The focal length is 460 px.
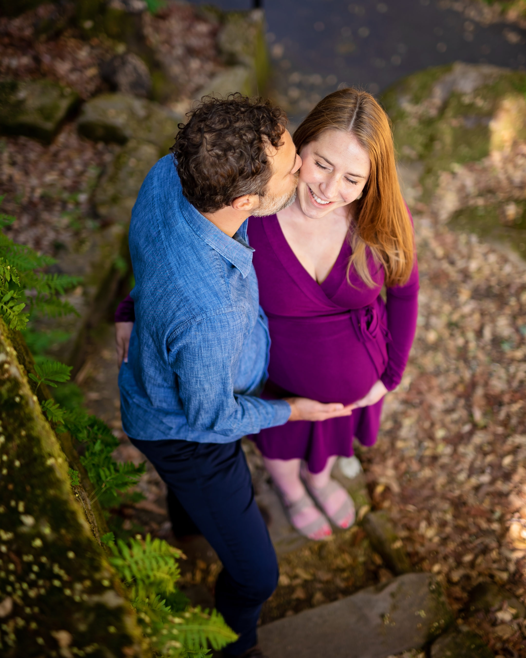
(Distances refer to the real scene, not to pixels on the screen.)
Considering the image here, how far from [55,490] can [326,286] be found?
62.8 inches

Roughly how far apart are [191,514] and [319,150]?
5.90ft

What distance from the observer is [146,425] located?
2111 mm

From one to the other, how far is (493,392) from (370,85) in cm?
570

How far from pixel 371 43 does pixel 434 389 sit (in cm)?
691

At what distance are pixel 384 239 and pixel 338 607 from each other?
2.19 m

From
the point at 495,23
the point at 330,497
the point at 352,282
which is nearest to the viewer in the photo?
the point at 352,282

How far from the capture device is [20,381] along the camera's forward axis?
4.22 ft

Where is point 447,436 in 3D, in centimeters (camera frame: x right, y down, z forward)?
(147, 86, 366)

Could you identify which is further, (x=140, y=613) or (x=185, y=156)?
(x=185, y=156)

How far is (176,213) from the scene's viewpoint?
1.79 metres

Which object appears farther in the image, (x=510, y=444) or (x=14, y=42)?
(x=14, y=42)

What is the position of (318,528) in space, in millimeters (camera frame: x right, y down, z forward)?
(378, 1364, 3143)

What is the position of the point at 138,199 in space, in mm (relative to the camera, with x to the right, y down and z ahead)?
(-552, -574, 2037)

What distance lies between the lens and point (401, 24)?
8.23 m

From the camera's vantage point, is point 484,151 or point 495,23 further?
point 495,23

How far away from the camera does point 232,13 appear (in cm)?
762

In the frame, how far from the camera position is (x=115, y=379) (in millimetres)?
3932

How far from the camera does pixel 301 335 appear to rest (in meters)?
2.44

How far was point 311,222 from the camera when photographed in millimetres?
2371

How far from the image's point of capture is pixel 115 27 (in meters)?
6.45

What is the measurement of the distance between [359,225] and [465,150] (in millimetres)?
3861

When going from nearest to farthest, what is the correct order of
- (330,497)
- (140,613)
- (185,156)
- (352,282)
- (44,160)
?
(140,613) → (185,156) → (352,282) → (330,497) → (44,160)
